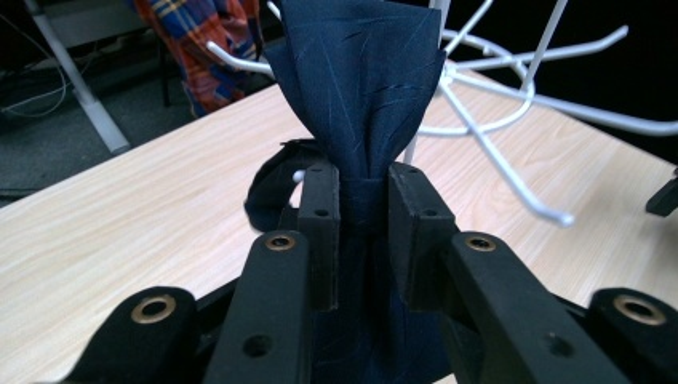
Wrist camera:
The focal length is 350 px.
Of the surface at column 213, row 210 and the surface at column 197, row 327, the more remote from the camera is the surface at column 213, row 210.
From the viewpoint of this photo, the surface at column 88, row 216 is 35 cm away.
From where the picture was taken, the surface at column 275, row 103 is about 49 cm away.
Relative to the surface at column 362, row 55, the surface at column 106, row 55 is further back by 157 cm.
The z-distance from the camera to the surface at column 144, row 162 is 40 cm.
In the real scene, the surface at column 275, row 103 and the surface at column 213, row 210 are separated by 20 cm, point to point.
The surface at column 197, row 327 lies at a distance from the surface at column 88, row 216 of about 37 cm.
